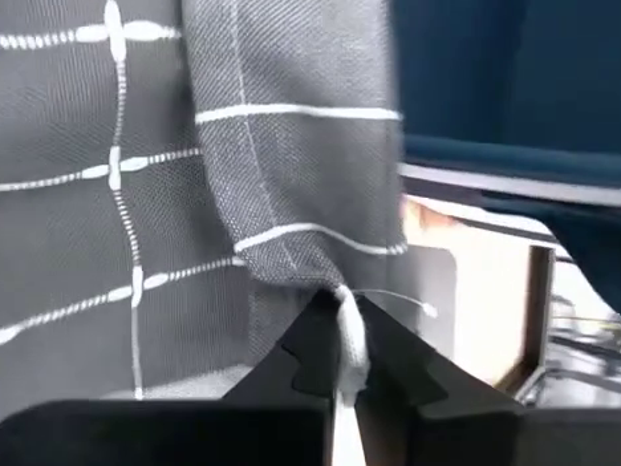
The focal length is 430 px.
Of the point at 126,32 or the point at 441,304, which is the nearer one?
the point at 126,32

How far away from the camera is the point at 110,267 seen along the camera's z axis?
0.117 metres

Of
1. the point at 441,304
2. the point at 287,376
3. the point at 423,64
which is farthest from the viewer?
the point at 441,304

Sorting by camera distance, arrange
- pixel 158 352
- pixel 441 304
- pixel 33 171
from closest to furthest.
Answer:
pixel 33 171, pixel 158 352, pixel 441 304

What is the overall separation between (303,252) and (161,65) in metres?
0.063

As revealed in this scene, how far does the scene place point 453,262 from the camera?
0.952 feet

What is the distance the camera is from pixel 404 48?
20.9cm

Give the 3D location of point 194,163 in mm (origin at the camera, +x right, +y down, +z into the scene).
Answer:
(-34, -20, 125)

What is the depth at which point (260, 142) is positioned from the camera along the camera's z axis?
0.385 ft

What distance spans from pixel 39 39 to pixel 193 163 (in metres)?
0.046

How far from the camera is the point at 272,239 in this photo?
0.122m

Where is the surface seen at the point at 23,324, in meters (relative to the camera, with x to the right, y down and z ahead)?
(-0.073, 0.023, 0.106)

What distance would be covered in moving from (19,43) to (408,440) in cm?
10.9

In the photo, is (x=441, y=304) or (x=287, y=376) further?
(x=441, y=304)

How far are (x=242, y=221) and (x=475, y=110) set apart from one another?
22.3cm

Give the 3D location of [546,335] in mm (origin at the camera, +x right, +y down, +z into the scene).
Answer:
(243, 106, 446)

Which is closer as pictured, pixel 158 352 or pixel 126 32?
pixel 126 32

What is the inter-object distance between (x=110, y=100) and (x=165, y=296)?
0.057 meters

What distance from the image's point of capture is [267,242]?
122 mm

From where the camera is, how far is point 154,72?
0.112 m

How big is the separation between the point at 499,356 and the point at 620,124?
8.16 inches

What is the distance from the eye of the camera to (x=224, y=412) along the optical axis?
0.113 feet

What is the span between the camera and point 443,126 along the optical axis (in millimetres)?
250
